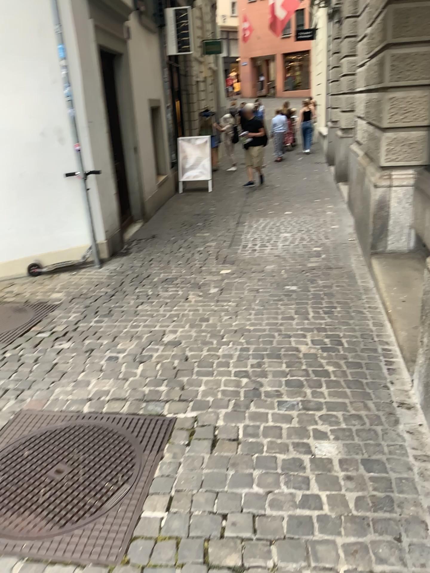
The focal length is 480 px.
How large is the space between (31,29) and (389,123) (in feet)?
10.5

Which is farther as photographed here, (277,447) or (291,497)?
(277,447)

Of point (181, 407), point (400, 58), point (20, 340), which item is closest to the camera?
point (181, 407)

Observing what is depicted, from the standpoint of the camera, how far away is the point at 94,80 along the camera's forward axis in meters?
4.82

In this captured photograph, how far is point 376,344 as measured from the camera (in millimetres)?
2920

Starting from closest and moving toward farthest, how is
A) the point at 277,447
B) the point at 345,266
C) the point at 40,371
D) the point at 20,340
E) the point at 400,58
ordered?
the point at 277,447 → the point at 40,371 → the point at 20,340 → the point at 400,58 → the point at 345,266

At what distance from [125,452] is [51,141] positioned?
3464 millimetres

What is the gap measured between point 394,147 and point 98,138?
9.38ft

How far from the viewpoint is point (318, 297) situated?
12.4 ft

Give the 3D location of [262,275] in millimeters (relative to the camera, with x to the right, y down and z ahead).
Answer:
(443, -45, 4410)

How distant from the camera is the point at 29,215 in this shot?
4609 mm

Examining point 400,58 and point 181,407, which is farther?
point 400,58

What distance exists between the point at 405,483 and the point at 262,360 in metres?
1.15

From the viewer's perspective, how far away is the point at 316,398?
93.1 inches

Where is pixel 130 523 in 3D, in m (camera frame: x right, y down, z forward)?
(-0.29, 0.85, 1.67)

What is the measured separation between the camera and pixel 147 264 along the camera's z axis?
4875 millimetres

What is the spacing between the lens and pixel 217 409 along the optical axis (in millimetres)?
2309

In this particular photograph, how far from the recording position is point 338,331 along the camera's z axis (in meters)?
3.14

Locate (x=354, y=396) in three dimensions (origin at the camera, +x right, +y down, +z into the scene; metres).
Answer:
(0.69, 0.58, 2.37)

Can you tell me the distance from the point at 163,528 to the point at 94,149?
3965 mm

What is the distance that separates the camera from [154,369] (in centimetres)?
275

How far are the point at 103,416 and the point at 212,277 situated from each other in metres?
2.26
